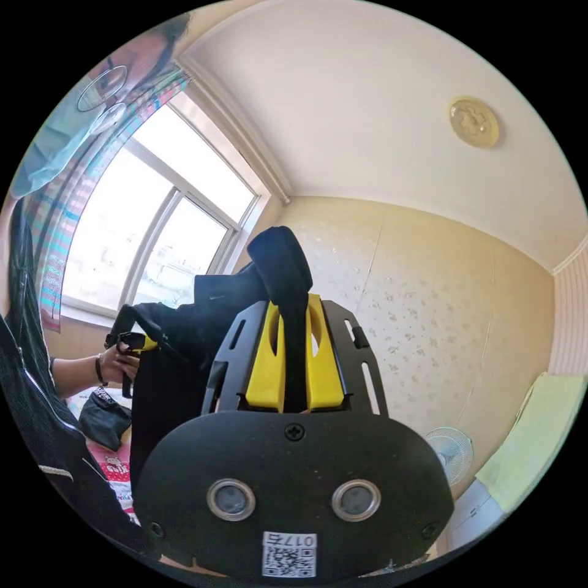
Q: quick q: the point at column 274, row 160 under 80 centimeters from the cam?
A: no
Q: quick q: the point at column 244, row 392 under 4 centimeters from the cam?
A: no
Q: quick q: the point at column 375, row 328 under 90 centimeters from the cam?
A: no
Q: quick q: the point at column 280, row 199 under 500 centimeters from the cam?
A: yes
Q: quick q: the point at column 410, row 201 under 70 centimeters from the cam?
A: no
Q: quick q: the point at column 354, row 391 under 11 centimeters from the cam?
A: yes
